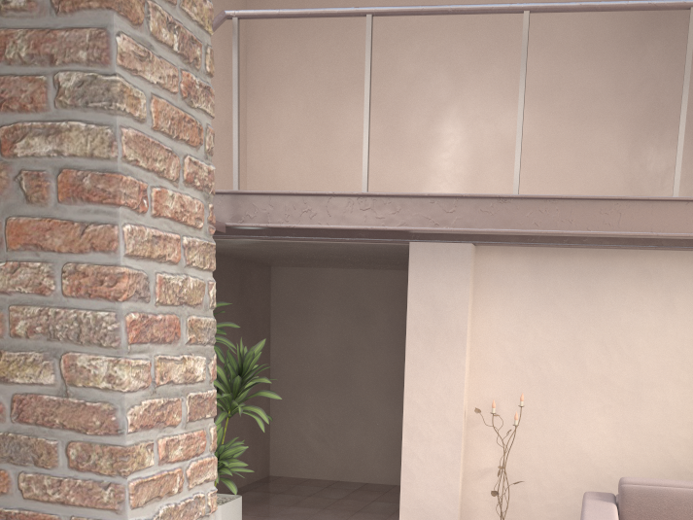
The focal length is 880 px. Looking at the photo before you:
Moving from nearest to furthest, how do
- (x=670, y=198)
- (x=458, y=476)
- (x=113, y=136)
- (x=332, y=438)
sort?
(x=113, y=136) < (x=670, y=198) < (x=458, y=476) < (x=332, y=438)

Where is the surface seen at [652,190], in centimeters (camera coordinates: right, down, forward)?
(247, -56, 738)

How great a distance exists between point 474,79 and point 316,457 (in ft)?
12.0

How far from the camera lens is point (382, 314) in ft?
28.0

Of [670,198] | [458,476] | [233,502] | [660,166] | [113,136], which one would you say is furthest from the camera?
[660,166]

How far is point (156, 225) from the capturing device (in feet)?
5.93

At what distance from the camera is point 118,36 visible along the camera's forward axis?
170 centimetres

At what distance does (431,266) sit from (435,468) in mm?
1293

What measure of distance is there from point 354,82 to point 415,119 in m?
0.61

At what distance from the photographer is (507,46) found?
25.6 feet

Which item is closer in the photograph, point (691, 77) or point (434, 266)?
point (434, 266)

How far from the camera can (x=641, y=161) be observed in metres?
7.43

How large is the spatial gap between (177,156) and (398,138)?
6211 mm

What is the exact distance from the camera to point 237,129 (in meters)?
5.65

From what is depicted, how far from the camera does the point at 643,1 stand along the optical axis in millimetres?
5059

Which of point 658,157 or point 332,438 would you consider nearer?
point 658,157

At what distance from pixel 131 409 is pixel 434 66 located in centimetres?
665

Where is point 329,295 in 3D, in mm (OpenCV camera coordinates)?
(-158, 340, 8680)

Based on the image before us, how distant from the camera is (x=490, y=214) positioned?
5193mm

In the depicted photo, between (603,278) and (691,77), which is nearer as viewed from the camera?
(603,278)

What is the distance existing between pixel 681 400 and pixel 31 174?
470 centimetres

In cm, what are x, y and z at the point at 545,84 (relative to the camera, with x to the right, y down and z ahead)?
(162, -137, 769)

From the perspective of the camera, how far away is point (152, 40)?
5.99 feet
